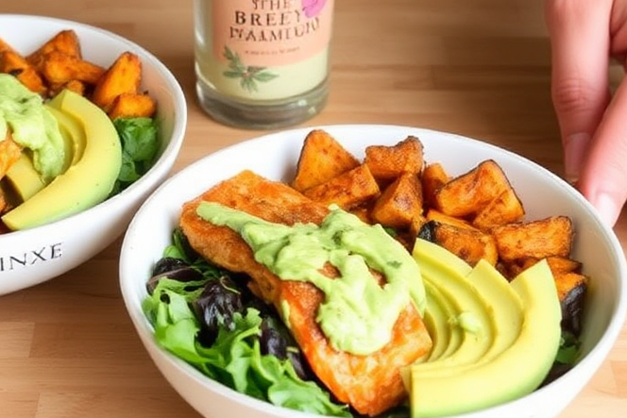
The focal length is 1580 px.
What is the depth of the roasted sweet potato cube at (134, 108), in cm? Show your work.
Edges: (107, 112), (156, 108)
Actual size ≈ 2.1 cm
Size in the image = √((156 - 107)² + (112 - 108)²) = 49 px
Depth = focal length · actual size / size in the image = 1580 · 2.1 / 49 = 67.7 cm
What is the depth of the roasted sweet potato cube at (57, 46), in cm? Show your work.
Edges: (27, 56), (80, 47)
Actual size ≈ 2.4 cm
Size in the image = √((80 - 27)² + (56 - 47)²) = 54 px
Depth = focal length · actual size / size in the image = 1580 · 2.4 / 54 = 70.2 cm
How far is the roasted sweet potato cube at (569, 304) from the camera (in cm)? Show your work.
Edges: (567, 272), (577, 336)
Actual size ≈ 2.4 cm
Size in the image = √((577 - 567)² + (336 - 272)²) = 65 px
Depth = focal length · actual size / size in the image = 1580 · 2.4 / 65 = 58.3 cm
